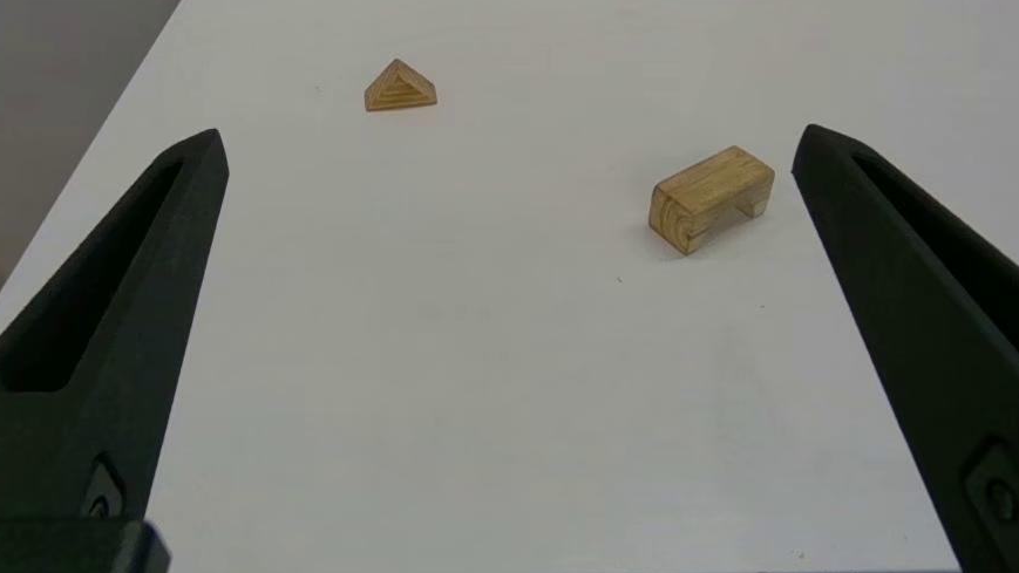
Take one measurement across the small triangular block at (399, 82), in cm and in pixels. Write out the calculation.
Real size ≈ 4.1 cm
Endpoints: (367, 86), (428, 80)
Size in pixels = √((428 − 367)² + (86 − 80)²) = 61 px
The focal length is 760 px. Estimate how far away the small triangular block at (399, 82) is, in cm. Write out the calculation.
Depth = focal length × real size ÷ size in pixels = 760 × 4.1 ÷ 61 = 51.1 cm
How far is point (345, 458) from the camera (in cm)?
31.5
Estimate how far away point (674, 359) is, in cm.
34.8
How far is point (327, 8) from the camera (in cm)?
61.9
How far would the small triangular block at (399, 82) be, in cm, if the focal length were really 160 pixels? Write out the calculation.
Depth = focal length × real size ÷ size in pixels = 160 × 4.1 ÷ 61 = 10.8 cm
